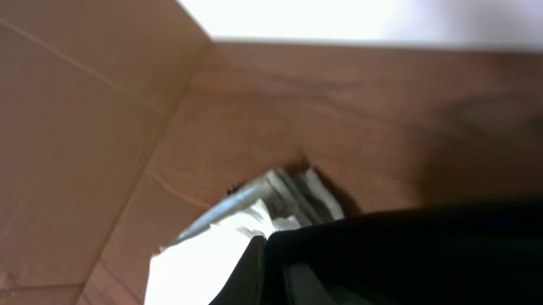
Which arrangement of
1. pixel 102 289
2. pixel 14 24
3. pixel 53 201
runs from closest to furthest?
1. pixel 14 24
2. pixel 53 201
3. pixel 102 289

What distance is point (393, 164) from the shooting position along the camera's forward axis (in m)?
0.364

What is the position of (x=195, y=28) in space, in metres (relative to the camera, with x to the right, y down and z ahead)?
(-0.174, -0.278, 0.612)

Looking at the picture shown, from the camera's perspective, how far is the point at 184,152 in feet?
1.817

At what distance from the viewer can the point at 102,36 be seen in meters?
0.479

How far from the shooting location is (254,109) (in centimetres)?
51.2

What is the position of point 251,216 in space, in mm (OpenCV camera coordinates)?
(-24, 69, 300)

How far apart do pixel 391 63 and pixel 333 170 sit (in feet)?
0.622

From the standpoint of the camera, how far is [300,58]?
20.00 inches

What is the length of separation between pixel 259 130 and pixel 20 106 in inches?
14.64

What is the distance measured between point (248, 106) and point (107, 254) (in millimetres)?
411

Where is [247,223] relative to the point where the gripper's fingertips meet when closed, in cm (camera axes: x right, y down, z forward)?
(-2.7, 4.2, 20.0)

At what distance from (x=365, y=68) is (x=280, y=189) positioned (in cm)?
24.6

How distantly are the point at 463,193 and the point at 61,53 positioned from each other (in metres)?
0.614

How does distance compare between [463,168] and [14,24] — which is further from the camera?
[14,24]

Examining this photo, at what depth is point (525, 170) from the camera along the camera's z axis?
0.299 m

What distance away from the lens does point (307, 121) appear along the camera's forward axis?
450 millimetres

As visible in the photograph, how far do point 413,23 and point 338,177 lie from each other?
9.37 inches

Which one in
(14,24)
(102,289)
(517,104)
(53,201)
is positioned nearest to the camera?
(517,104)

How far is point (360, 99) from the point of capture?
422 millimetres

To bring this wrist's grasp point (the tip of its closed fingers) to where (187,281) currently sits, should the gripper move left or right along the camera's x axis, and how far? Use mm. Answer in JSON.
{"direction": "left", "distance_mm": 93}

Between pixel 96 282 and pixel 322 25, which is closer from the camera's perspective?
pixel 322 25

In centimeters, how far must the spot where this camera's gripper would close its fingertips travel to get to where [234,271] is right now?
2.9

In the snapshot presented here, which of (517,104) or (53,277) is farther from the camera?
(53,277)

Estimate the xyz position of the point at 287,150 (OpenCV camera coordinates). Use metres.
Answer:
(0.022, -0.004, 0.448)

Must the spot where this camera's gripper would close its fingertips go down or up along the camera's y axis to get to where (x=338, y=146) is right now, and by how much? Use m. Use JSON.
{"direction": "up", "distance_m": 0.043}

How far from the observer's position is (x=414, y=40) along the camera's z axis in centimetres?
40.5
